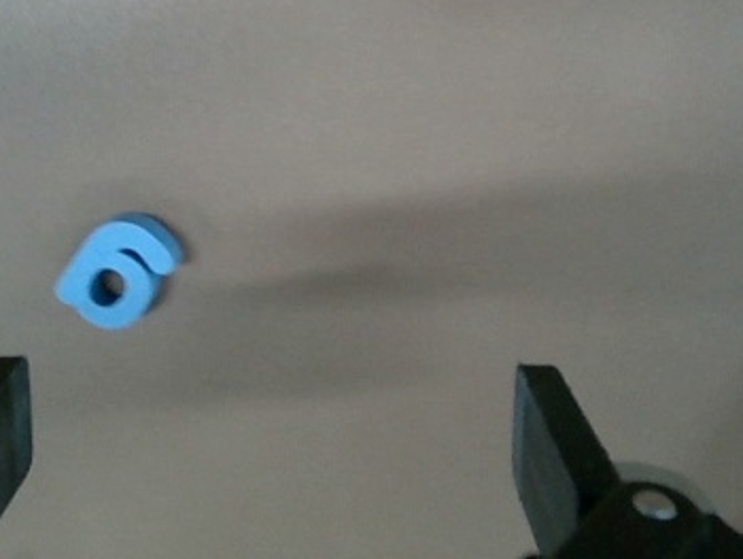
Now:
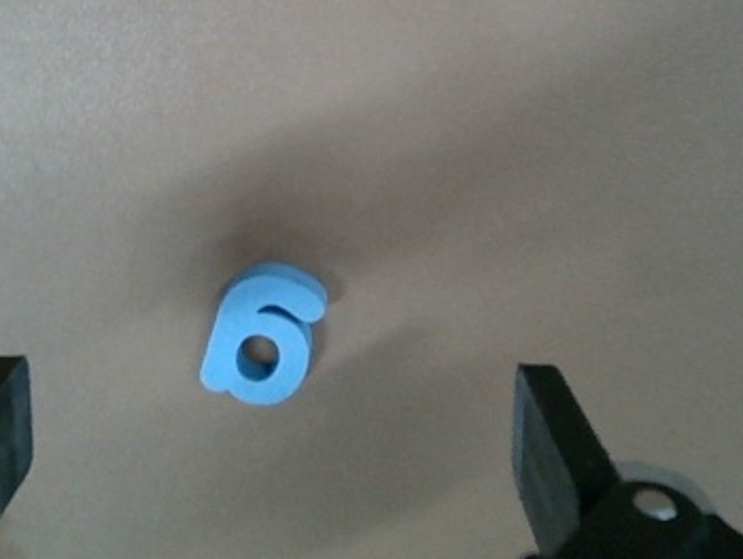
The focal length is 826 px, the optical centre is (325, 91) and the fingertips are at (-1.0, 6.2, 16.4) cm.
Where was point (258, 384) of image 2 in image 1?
[101, 309]
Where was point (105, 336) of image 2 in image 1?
out of view
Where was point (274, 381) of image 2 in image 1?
[116, 310]
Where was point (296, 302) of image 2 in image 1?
[151, 254]
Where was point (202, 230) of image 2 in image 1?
[94, 169]
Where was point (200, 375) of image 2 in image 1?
[56, 286]
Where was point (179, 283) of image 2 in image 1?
[61, 207]
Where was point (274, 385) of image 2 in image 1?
[115, 313]
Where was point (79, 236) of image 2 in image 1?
out of view
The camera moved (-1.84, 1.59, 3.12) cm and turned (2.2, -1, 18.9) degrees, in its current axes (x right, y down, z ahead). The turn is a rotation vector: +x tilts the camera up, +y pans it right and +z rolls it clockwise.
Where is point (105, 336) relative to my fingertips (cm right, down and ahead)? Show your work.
Match in image 1: out of view, so can't triangulate
Estimated depth ≈ 20.2 cm
Right of the camera = (x - centre x) × depth / focal length = (105 - 325) × 20.2 / 826 = -5.4 cm
Down from the camera = (y - centre y) × depth / focal length = (336 - 91) × 20.2 / 826 = 6.0 cm
Offset = (right, down, depth) - fingertips = (-5.4, 6.0, 20.2) - (-1.0, 6.2, 16.4) = (-4.4, -0.2, 3.8) cm
Between the fingers? no
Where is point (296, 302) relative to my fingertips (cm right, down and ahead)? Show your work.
Match in image 1: (151, 254)
Lens distortion: small
With the camera's turn undone = (151, 254) rotated by (-2.2, 1, -18.9) degrees = (232, 332)
Disparity in x = 232 - 296 = -64 px
Pixels from centre = 232 - 325 = -93 px
Depth = (focal length × move right - pixels from centre × move ahead) / disparity = (826 × (-1.84) - (-93) × 3.12) / (-64) = (-1519.84 - (-290.16)) / (-64) = -1229.68 / (-64) = 19.2 cm
Right of the camera = (x - centre x) × depth / focal length = (296 - 325) × 19.2 / 826 = -0.7 cm
Down from the camera = (y - centre y) × depth / focal length = (302 - 91) × 19.2 / 826 = 4.9 cm
Offset = (right, down, depth) - fingertips = (-0.7, 4.9, 19.2) - (-1.0, 6.2, 16.4) = (0.3, -1.3, 2.8) cm
Between the fingers? no
